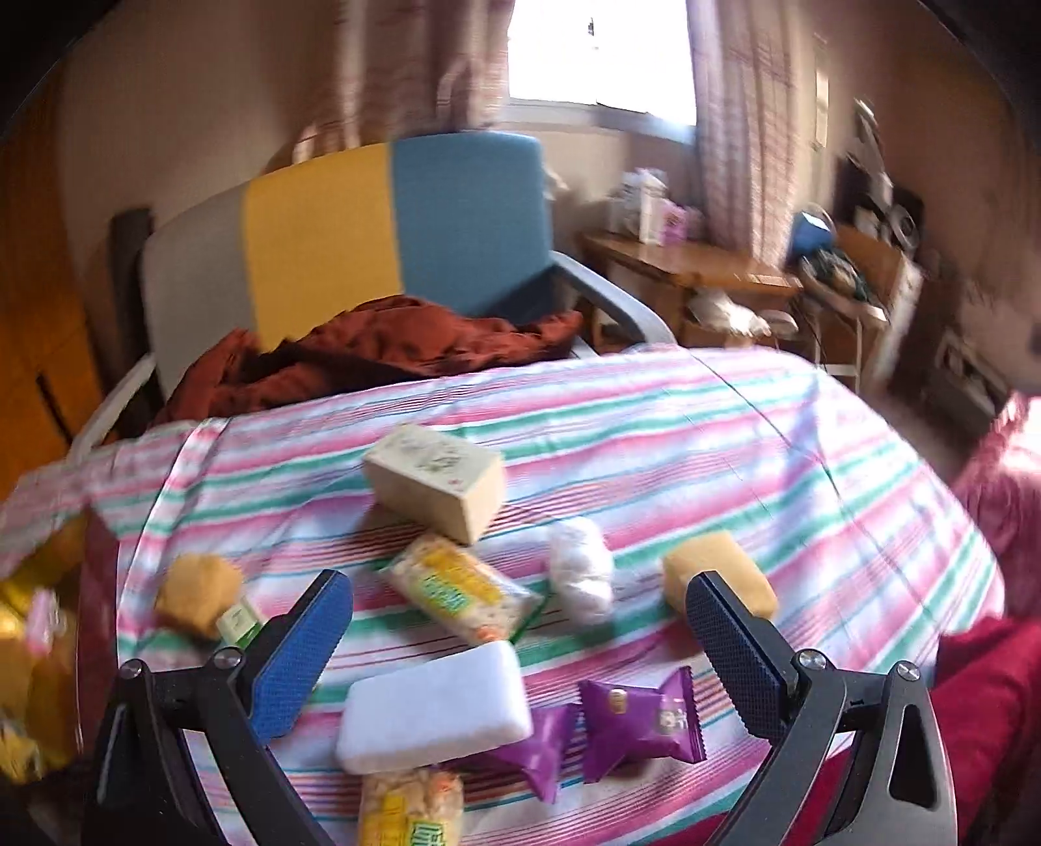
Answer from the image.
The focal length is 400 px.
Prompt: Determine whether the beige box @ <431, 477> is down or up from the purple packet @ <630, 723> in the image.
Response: Up.

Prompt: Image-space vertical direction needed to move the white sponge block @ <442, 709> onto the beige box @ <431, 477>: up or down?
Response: Up.

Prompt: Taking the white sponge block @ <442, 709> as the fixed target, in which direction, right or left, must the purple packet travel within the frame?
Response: Left.

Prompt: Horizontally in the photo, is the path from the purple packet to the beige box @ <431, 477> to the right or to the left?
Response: Left.

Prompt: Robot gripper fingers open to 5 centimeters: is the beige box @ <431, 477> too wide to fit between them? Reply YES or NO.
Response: YES.

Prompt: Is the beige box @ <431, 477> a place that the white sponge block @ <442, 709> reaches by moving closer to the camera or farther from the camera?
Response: Farther.

